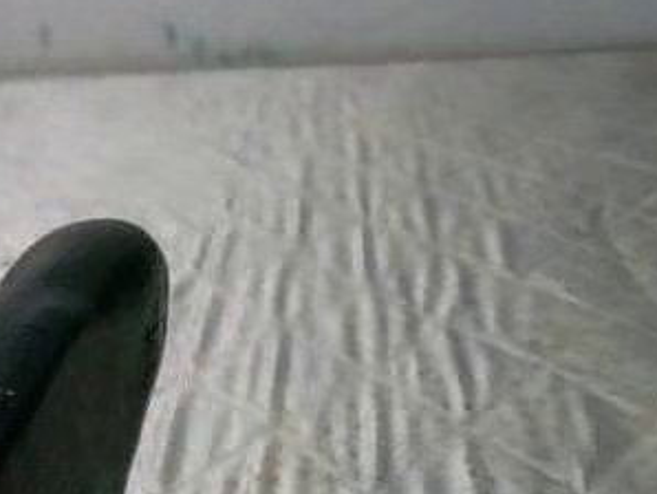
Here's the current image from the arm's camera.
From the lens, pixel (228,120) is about 46.7 inches away.
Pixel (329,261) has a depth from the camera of 34.1 inches.
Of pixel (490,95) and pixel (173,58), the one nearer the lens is pixel (490,95).
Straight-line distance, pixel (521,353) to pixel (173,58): 33.2 inches.
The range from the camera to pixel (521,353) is 28.6 inches.
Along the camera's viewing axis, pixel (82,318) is 3.2 inches out.
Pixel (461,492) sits 23.8 inches from the camera.
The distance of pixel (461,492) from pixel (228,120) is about 27.8 inches.
